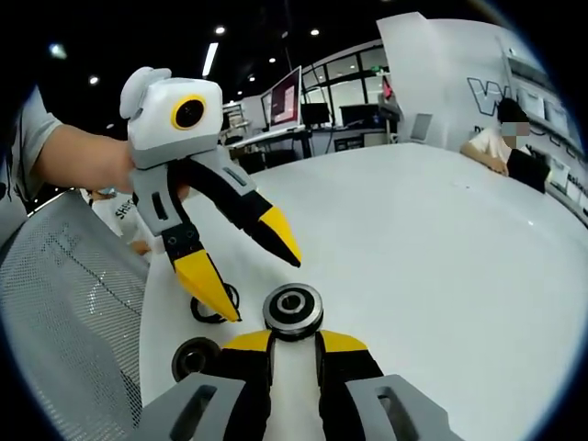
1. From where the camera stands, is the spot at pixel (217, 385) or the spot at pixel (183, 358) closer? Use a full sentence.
Looking at the spot at pixel (217, 385) and the spot at pixel (183, 358), what sits nearer the lens is the spot at pixel (217, 385).
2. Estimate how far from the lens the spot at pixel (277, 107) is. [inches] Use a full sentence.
The spot at pixel (277, 107) has a depth from the camera of 28.1 in.
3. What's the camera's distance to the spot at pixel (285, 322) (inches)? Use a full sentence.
The distance from the camera to the spot at pixel (285, 322) is 4.6 in.
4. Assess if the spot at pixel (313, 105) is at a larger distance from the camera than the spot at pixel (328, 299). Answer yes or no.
Yes.
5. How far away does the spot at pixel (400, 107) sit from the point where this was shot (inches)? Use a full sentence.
The range from the camera to the spot at pixel (400, 107) is 67.5 in.
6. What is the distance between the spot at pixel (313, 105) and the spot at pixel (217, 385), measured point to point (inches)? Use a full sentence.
Going straight from the spot at pixel (313, 105) to the spot at pixel (217, 385) covers 105.1 in.
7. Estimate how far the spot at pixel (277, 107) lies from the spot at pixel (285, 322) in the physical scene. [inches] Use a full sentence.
The segment joining the spot at pixel (285, 322) and the spot at pixel (277, 107) has a length of 33.8 in.
